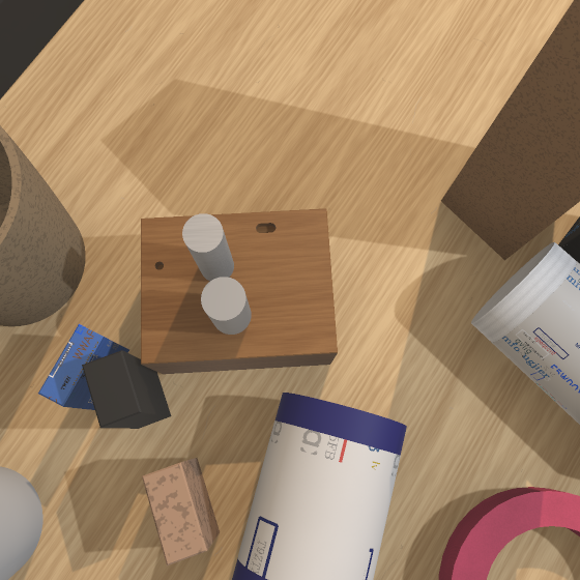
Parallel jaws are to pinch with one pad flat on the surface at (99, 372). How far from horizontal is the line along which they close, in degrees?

Approximately 90 deg.

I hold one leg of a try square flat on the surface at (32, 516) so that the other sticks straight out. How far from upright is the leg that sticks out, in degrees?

Approximately 83 deg.

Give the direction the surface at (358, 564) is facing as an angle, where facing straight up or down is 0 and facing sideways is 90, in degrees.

Approximately 41 deg.

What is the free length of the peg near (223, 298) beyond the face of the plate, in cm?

Approximately 4.0 centimeters.

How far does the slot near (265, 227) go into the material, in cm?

Approximately 0.5 centimeters.

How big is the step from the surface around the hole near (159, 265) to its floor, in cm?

Approximately 0.6 centimeters.

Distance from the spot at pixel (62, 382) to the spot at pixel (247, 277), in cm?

Approximately 10.6 centimeters.

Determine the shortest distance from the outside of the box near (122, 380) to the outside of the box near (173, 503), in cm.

Approximately 2.7 centimeters.

